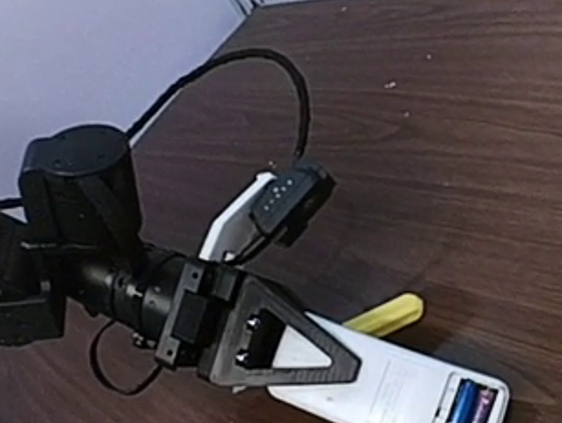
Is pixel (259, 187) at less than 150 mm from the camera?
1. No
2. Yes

1.

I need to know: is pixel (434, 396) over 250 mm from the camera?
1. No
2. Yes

2.

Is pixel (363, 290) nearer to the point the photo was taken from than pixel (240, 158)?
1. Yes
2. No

1.

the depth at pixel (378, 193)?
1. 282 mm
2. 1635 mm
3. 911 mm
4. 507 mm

4.

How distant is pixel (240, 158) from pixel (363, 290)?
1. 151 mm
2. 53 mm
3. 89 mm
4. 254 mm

4.

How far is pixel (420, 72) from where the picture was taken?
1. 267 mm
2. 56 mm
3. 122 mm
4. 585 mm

4.

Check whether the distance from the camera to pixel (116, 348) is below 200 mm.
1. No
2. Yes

1.

